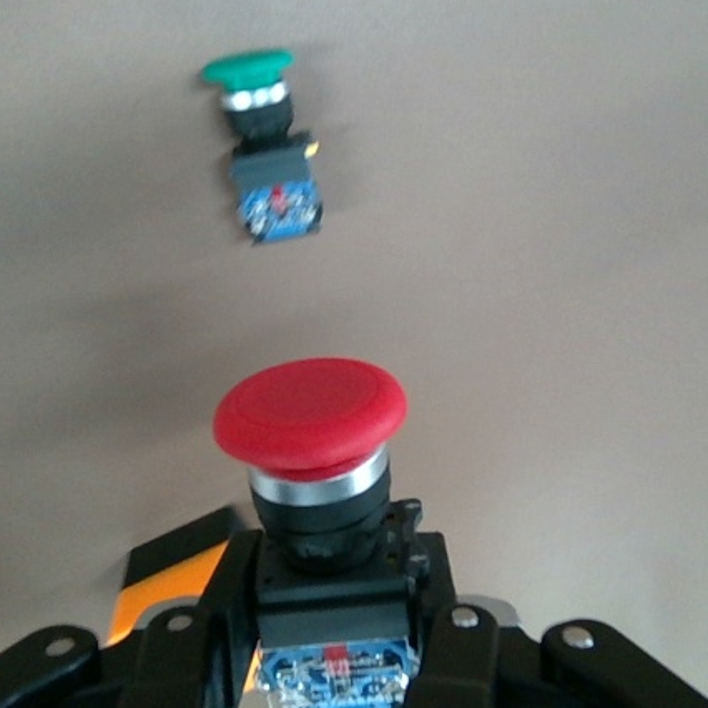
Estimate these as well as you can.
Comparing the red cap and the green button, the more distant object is the green button.
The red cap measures 4.0cm across.
